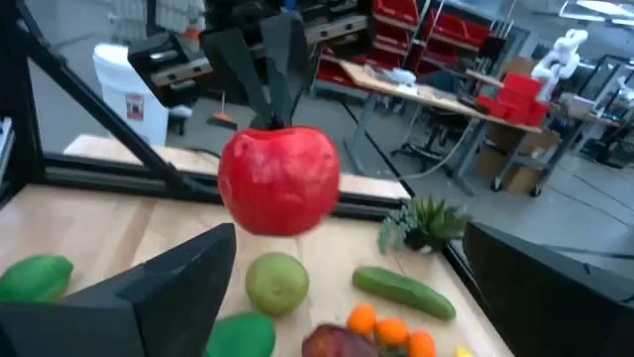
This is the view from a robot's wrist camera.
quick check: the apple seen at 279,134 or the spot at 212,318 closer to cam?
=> That's the spot at 212,318.
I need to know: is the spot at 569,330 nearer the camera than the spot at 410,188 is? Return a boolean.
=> true
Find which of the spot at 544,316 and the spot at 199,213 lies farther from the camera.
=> the spot at 199,213
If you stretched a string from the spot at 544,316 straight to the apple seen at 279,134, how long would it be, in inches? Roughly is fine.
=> Somewhere around 6 inches.
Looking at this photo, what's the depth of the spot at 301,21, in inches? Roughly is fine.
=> Roughly 9 inches.
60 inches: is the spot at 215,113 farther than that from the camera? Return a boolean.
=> true
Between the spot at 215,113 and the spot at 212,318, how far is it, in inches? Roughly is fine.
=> Somewhere around 121 inches.
